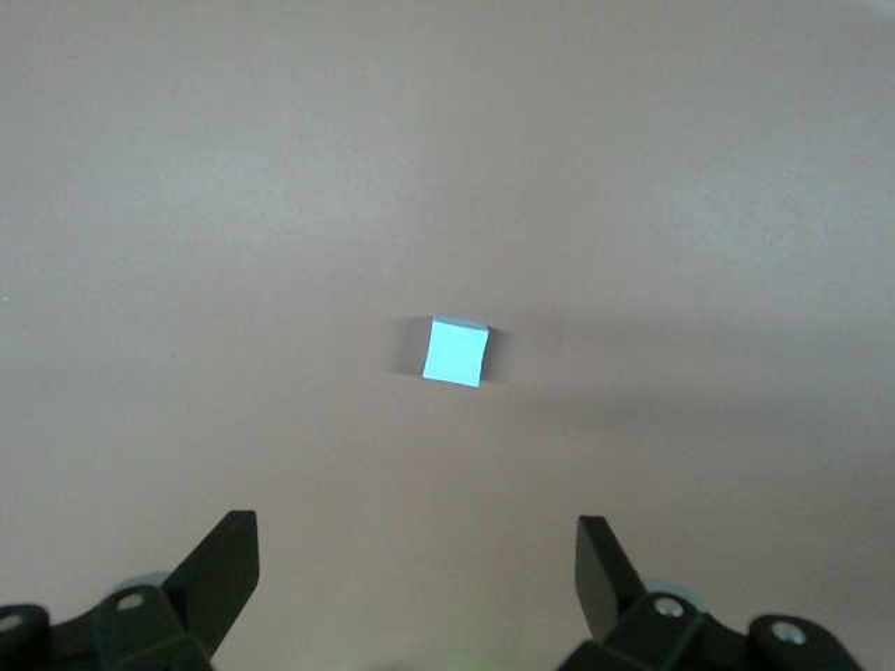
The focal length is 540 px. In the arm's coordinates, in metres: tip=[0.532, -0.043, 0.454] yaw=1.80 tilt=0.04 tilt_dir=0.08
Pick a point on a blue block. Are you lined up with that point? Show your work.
Blue block: at (456, 351)
Where the gripper would land: (444, 353)
Offset right in the picture ≈ 0.012 m
Offset up in the picture ≈ 0.002 m
Picture right, in the arm's axes = (cos(yaw), sin(yaw)) = (cos(1.80), sin(1.80)) = (-0.227, 0.974)
Picture up, in the arm's axes = (-sin(yaw), cos(yaw)) = (-0.974, -0.227)
Move = offset right × picture right + offset up × picture up = 0.012 × (-0.227, 0.974) + 0.002 × (-0.974, -0.227) = (-0.005, 0.011) m
Goal = tip + move = (0.532, -0.043) + (-0.005, 0.011) = (0.527, -0.032) m
Distance to move = √((-0.005)² + 0.011²) = 0.012 m
Lined up (within 0.02 m)? 0.012 < 0.02, so yes
